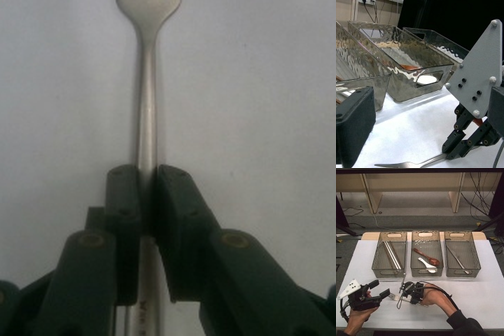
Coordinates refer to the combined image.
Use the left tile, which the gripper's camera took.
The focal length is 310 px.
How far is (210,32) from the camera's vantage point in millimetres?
109

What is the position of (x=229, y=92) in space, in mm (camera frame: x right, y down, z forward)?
(21, -26, 112)

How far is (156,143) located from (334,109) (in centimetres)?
6.3

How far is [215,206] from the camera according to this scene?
0.375 feet

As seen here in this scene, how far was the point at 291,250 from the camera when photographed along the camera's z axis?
4.71 inches

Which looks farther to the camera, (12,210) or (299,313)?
(12,210)

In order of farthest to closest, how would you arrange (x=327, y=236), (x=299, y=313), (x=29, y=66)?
(x=327, y=236)
(x=29, y=66)
(x=299, y=313)

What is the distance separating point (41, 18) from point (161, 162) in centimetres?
6.4

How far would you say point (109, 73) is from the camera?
0.10m

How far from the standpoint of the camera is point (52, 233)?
106mm

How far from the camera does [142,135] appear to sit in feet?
0.35

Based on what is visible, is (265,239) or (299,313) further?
(265,239)

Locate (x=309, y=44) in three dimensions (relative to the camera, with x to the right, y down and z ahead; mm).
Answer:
(47, -42, 115)

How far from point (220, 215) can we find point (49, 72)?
7.8 centimetres

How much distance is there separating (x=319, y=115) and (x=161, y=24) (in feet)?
0.21

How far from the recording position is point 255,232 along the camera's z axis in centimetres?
11.7

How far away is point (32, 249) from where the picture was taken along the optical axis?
0.11 meters

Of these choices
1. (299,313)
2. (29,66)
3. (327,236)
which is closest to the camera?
(299,313)

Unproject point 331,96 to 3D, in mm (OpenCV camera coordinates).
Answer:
(55, -25, 117)

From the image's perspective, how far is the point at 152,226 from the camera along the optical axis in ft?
0.32

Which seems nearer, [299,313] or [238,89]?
[299,313]

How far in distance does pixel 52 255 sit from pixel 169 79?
0.246 ft

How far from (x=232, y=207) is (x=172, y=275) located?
52mm
